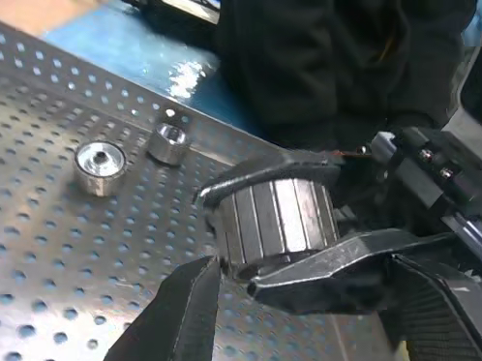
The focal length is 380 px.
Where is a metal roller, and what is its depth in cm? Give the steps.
Location: (273, 223)
Opposite edges: (219, 244), (330, 200)
Size in pixels = √((330 - 219)² + (244 - 200)²) = 119 px
Actual size ≈ 3.9 cm
Distance from the camera = focal length · actual size / size in pixels = 380 · 3.9 / 119 = 12.5 cm
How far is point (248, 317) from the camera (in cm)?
24.5
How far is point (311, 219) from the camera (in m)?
0.119
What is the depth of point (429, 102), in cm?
54.7
